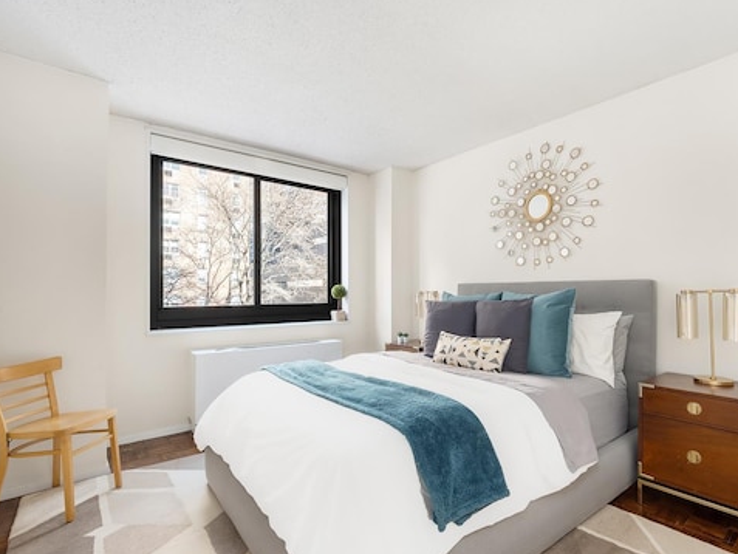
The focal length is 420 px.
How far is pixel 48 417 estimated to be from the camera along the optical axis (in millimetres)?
2763

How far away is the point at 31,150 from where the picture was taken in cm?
280

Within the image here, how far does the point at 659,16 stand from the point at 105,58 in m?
3.04

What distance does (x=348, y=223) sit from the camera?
477cm

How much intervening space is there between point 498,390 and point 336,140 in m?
2.75

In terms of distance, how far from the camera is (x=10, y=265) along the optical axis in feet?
8.89

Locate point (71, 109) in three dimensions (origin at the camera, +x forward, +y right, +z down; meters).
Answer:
(2.92, -1.83, -1.04)

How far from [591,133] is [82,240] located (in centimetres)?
354

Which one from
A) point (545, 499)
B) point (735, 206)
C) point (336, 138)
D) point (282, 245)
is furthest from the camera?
point (282, 245)

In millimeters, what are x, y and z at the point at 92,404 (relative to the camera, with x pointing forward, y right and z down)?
(2916, -1772, 840)

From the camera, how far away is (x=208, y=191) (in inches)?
163

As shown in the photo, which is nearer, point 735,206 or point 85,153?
point 735,206

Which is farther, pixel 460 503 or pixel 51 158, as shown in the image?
pixel 51 158

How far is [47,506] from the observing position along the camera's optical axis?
2487mm

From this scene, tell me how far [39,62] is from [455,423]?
10.5ft

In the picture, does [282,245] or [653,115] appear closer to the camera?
[653,115]

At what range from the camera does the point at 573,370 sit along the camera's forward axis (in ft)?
8.11

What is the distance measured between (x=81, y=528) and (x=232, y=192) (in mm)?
2909

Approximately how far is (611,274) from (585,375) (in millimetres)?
829

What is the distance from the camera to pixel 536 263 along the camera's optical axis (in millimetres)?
3305

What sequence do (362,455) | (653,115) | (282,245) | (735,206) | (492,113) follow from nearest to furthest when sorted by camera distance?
(362,455), (735,206), (653,115), (492,113), (282,245)

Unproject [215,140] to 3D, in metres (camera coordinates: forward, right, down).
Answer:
(3.95, -1.32, -1.20)

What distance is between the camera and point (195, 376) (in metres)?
3.59
